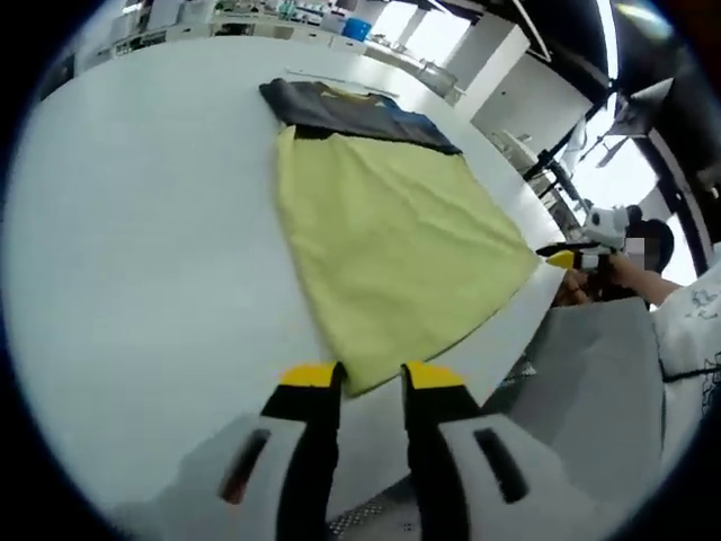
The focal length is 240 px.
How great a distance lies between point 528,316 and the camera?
23.7 cm

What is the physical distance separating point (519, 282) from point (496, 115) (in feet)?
17.107

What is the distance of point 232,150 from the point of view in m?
0.176

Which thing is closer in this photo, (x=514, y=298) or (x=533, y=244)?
(x=514, y=298)

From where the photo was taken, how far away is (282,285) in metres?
0.137

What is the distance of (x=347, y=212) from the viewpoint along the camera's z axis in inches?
7.43

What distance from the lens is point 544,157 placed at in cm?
71.2

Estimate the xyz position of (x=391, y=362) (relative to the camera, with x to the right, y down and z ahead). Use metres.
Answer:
(0.014, 0.060, 0.137)

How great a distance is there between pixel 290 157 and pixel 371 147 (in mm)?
112

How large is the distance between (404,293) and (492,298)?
113 millimetres

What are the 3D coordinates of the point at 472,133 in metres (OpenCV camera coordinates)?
(0.334, -0.426, 0.629)

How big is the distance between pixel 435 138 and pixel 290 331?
1.320 feet

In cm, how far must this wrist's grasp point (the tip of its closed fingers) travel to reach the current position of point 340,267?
6.2

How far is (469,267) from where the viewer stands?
8.82 inches

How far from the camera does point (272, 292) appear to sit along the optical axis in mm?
132

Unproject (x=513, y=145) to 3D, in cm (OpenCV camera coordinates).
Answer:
(144.9, -120.2, 184.5)

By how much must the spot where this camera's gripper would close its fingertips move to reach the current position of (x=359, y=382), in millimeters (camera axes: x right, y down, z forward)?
(-3, 16, -2)

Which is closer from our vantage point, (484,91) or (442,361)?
(442,361)

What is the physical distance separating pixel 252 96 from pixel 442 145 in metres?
0.318

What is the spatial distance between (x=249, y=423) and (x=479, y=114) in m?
5.598

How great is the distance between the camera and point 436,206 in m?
0.251

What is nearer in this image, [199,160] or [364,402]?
[364,402]

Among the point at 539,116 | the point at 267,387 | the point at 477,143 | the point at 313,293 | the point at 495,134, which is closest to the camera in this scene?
the point at 267,387

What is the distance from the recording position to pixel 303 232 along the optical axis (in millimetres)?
162

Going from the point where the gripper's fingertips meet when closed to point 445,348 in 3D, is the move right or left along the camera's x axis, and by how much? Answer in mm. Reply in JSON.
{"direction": "right", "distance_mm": 58}

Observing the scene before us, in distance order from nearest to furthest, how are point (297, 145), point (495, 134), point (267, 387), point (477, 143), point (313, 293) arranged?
1. point (267, 387)
2. point (313, 293)
3. point (297, 145)
4. point (477, 143)
5. point (495, 134)

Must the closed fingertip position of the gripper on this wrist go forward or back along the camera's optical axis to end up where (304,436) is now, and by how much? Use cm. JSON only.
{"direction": "back", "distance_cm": 6.8}
